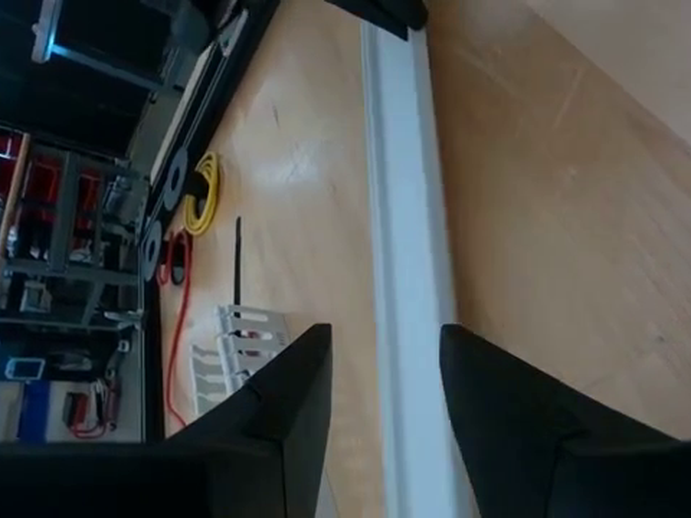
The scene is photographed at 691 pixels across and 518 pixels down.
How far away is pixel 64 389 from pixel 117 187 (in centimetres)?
167.8

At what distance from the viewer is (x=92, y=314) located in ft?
11.20

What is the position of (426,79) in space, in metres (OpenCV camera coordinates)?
(0.040, -0.089, 0.232)

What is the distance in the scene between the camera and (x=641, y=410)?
0.13 m

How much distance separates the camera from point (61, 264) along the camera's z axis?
304.8 centimetres

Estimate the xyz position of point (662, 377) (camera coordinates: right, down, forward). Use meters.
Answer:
(0.090, 0.034, 0.130)

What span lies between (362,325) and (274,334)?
83 mm

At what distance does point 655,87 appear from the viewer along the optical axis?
0.482 ft

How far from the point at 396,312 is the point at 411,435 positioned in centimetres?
5.5

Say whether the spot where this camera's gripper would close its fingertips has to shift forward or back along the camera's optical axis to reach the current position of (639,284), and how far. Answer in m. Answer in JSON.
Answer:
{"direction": "forward", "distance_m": 0.031}

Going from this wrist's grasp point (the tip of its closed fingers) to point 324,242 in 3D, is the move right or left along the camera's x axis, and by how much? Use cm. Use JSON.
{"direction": "left", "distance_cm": 2.4}

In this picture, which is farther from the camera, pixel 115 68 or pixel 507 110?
pixel 115 68

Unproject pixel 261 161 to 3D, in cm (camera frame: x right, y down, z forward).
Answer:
(-7.1, -8.2, 39.6)

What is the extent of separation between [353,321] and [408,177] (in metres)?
0.08

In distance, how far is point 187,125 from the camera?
55.0 cm

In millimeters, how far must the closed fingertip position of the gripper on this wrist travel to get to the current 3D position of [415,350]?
101

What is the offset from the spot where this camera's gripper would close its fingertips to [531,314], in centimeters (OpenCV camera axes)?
(5.6, 0.0, 5.9)

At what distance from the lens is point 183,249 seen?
513 mm

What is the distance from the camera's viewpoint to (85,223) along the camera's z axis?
11.424ft

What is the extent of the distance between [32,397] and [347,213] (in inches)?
175.27

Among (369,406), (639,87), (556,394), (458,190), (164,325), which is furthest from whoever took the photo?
(164,325)

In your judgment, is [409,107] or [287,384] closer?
[287,384]

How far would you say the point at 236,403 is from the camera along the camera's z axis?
67 mm

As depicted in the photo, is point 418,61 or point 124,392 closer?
point 418,61

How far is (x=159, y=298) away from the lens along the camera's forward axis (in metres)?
0.57

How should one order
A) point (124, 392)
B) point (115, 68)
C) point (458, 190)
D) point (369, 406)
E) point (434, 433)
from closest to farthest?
point (434, 433) → point (458, 190) → point (369, 406) → point (115, 68) → point (124, 392)

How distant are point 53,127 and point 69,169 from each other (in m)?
0.57
